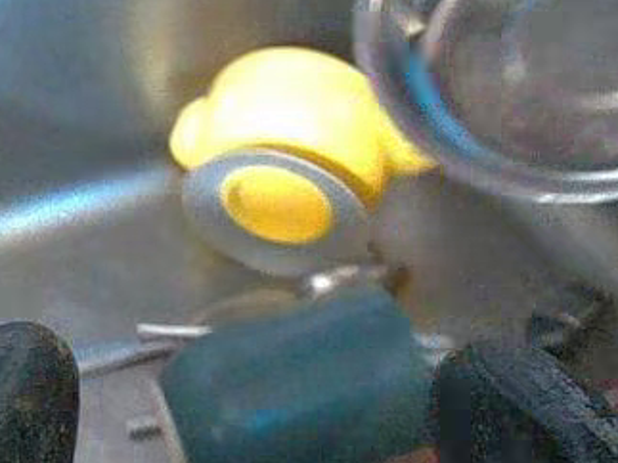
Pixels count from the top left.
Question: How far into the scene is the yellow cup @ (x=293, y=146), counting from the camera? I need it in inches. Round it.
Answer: The yellow cup @ (x=293, y=146) sits about 15 in away.

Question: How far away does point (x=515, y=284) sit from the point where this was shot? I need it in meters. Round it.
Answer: Estimated at 0.41 m.

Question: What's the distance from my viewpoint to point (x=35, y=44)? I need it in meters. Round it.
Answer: 0.38 m.

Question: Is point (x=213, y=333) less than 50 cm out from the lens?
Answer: yes

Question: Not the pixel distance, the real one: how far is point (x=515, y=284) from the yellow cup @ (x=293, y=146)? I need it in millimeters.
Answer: I'd say 136 mm.

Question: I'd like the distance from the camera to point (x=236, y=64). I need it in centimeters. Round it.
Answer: The depth is 40 cm.

